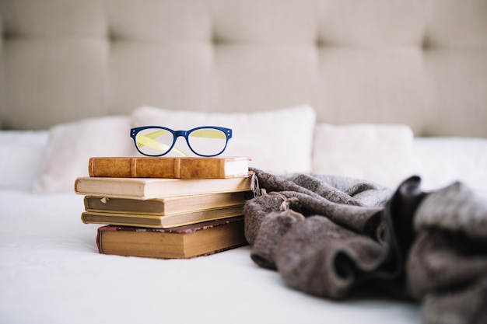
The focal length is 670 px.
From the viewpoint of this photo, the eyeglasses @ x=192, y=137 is 1.02 metres away.
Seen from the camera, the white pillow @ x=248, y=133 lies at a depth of 1.25 metres.
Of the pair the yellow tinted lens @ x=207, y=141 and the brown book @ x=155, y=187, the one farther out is the yellow tinted lens.
